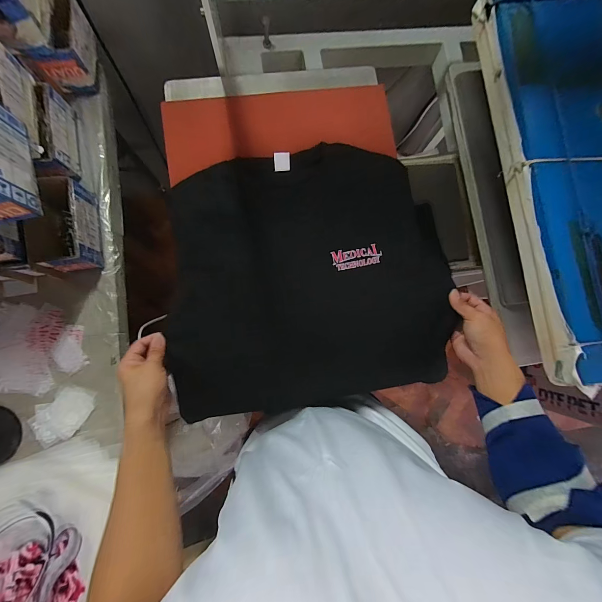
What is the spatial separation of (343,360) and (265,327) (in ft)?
0.52

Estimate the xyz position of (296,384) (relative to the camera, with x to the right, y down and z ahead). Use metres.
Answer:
(-0.008, 0.150, 0.491)

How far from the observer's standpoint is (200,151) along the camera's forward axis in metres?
0.48

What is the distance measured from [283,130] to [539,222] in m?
0.44

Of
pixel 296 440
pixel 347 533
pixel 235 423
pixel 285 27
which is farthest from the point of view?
pixel 235 423

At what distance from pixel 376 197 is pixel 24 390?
767 mm

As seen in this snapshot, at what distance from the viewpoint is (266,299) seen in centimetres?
49.0

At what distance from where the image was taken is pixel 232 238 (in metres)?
0.46

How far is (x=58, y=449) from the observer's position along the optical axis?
21.15 inches

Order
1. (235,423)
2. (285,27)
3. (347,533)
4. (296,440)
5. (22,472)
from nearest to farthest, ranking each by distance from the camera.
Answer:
(347,533), (296,440), (22,472), (285,27), (235,423)

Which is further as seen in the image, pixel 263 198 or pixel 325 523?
pixel 263 198

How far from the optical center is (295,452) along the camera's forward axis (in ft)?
1.12

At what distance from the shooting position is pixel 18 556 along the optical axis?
1.665ft

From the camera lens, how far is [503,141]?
16.88 inches

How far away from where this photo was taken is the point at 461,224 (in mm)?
607

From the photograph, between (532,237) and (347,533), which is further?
(532,237)

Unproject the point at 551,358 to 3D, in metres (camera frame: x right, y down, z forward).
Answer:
(0.359, 0.083, 0.394)

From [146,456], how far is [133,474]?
0.02 metres

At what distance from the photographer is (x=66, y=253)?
554 mm

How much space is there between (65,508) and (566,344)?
0.88 meters

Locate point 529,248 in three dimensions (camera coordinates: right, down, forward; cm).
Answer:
(33.8, -7.8, 40.9)

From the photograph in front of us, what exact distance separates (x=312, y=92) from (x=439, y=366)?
0.56 m

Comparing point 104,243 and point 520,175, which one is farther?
point 104,243
